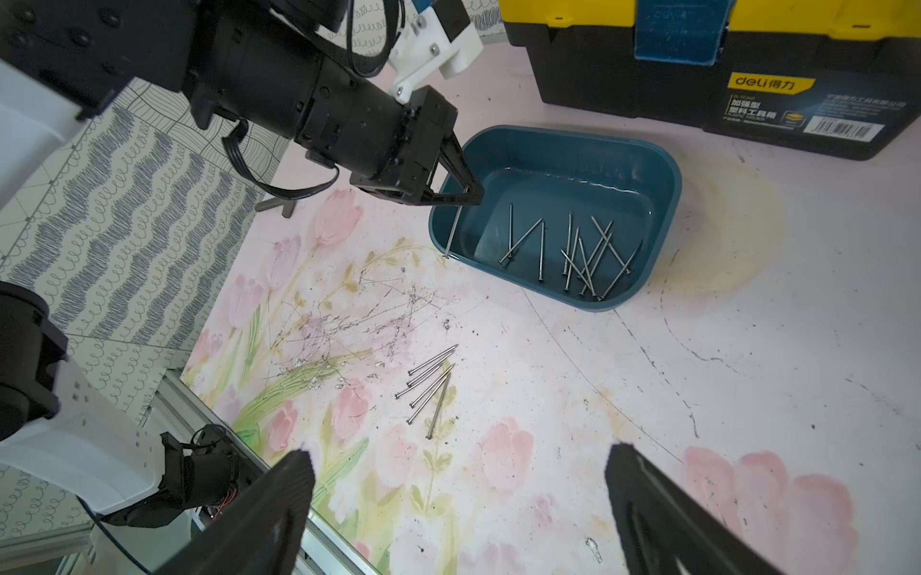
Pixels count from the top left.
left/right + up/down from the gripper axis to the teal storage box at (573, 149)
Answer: 12.8 centimetres right, 5.0 centimetres up
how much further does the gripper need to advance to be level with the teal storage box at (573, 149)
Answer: ~32.1 centimetres
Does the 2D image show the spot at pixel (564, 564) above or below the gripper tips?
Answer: below
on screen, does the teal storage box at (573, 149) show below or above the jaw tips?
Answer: above
